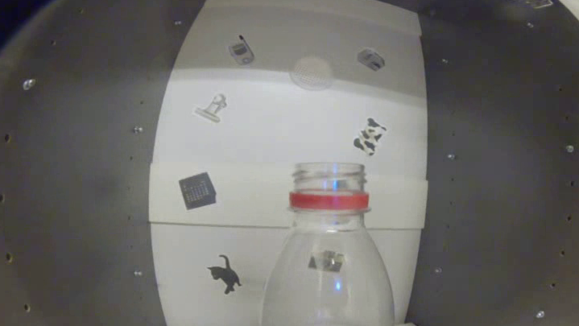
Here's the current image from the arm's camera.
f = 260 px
Find which of the spot at (x=326, y=171) and the spot at (x=159, y=122) lies farther from the camera.
Answer:
the spot at (x=159, y=122)
Which one is closer to the lens, the spot at (x=126, y=251) or the spot at (x=193, y=182), in this image?
Answer:
the spot at (x=126, y=251)
What is the depth value of the spot at (x=458, y=254)?
Answer:
22.8 cm
